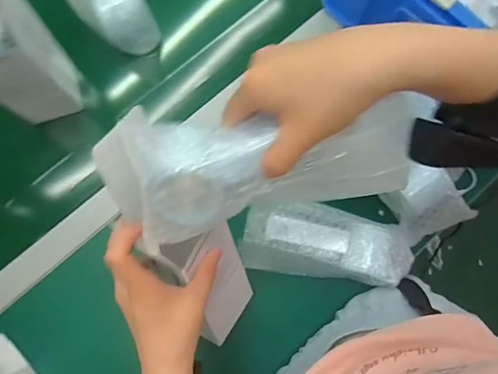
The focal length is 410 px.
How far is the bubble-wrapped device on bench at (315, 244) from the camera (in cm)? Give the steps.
Endpoints: (244, 231), (412, 253)
Physical span ≈ 20.6 cm
Span in pixels = sqrt((412 - 244)^2 + (253 - 231)^2) = 169 px
Depth = focal length * physical span / span in pixels = 410 * 20.6 / 169 = 50.0 cm
